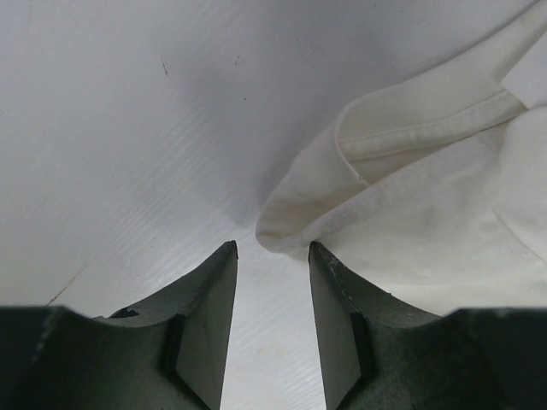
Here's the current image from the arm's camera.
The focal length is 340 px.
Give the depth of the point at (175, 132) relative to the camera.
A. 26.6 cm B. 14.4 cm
B
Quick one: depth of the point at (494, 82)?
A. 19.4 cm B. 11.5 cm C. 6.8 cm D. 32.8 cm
B
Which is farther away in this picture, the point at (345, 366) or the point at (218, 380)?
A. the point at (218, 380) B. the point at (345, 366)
A
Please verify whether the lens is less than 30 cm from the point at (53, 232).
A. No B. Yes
B
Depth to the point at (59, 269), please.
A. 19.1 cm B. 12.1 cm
A
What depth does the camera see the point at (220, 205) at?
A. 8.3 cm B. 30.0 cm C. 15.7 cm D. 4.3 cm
C
